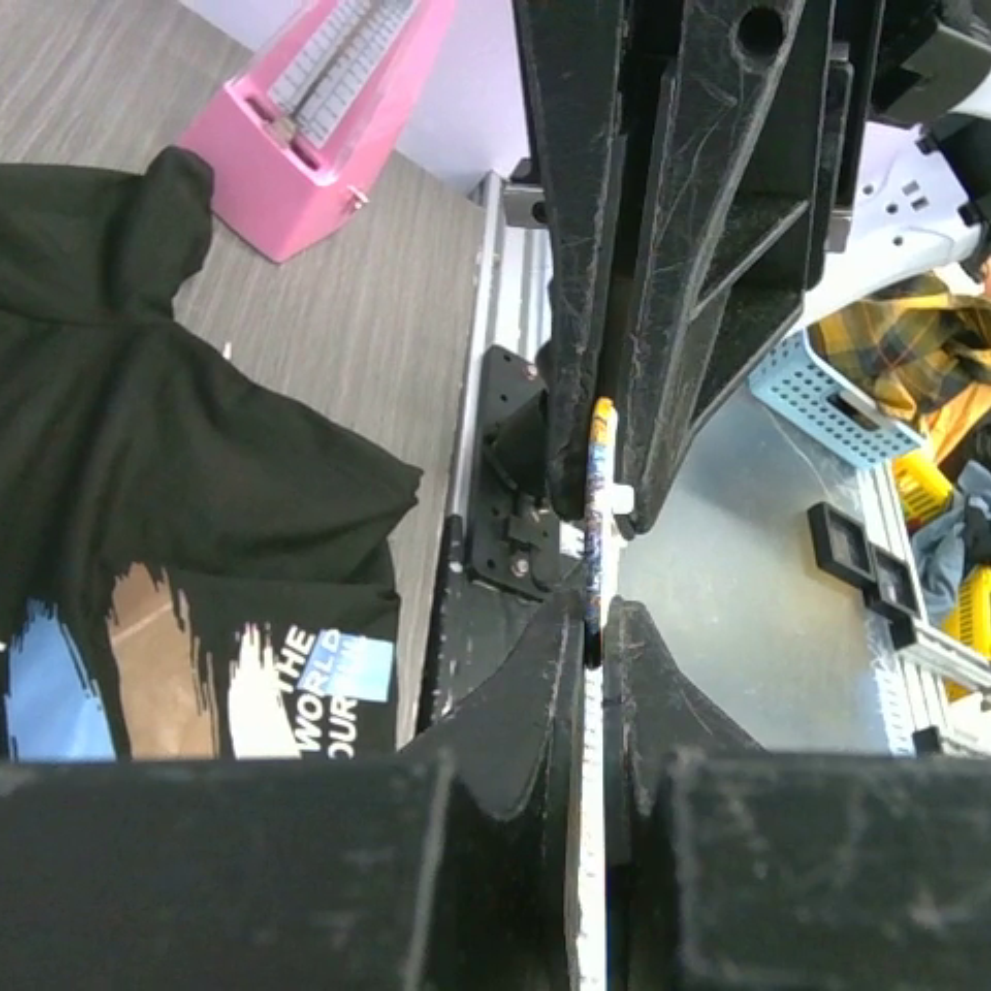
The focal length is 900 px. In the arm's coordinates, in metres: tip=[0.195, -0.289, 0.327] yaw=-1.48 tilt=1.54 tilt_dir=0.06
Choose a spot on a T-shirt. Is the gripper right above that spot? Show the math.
T-shirt: pixel (58, 556)
Going straight down, the gripper lands at: (93, 930)
Offset right in the picture ≈ -0.063 m
Offset up in the picture ≈ 0.138 m
Picture right, in the arm's axes = (cos(yaw), sin(yaw)) = (cos(-1.48), sin(-1.48)) = (0.091, -0.996)
Picture up, in the arm's axes = (-sin(yaw), cos(yaw)) = (0.996, 0.091)
Move = offset right × picture right + offset up × picture up = -0.063 × (0.091, -0.996) + 0.138 × (0.996, 0.091) = (0.132, 0.075) m
Target = tip + move = (0.195, -0.289) + (0.132, 0.075) = (0.327, -0.214) m
Distance to move = √(0.132² + 0.075²) = 0.152 m
Lined up (within 0.02 m)? 0.152 ≥ 0.02, so no
